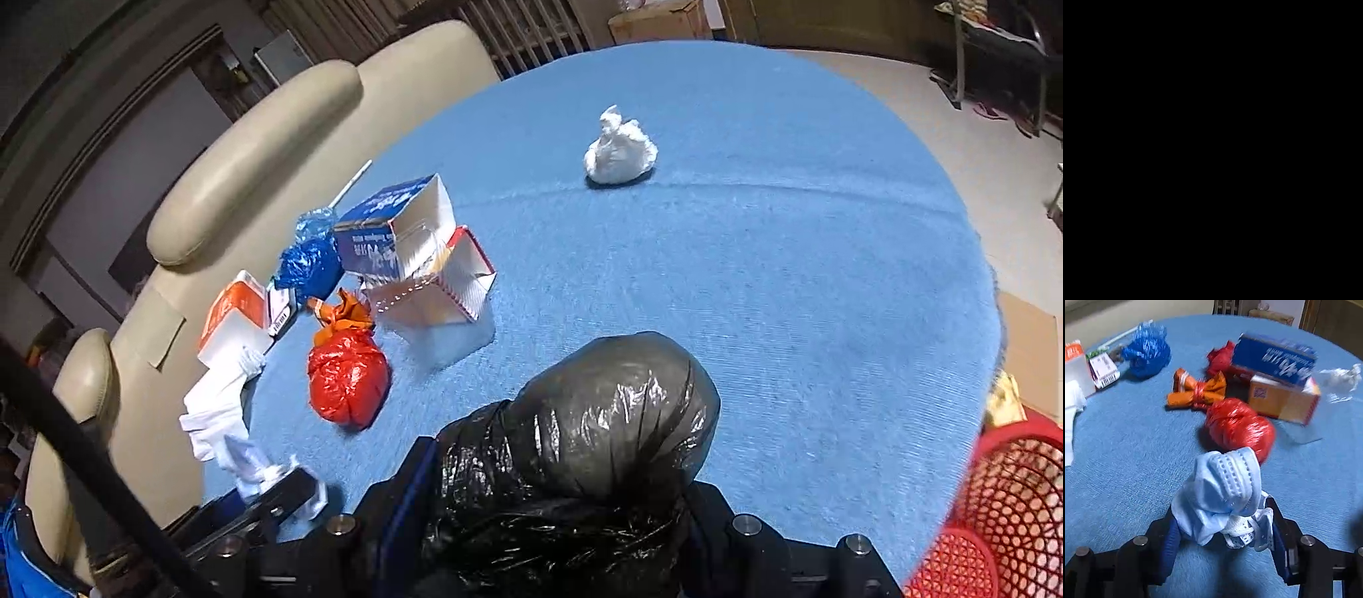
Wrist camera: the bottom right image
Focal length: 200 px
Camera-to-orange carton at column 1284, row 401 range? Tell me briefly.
The depth is 217 millimetres.
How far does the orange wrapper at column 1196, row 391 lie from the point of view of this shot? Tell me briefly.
Depth: 227 millimetres.
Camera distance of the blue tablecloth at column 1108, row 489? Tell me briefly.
About 166 millimetres.
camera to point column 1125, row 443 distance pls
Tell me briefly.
I'd estimate 203 millimetres.
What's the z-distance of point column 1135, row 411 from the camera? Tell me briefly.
About 238 millimetres from the camera.
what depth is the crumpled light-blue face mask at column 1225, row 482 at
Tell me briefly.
Roughly 84 millimetres from the viewpoint.
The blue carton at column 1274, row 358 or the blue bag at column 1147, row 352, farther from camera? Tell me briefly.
Looks like the blue bag.
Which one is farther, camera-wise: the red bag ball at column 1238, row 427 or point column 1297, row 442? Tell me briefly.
Point column 1297, row 442 sits farther back.
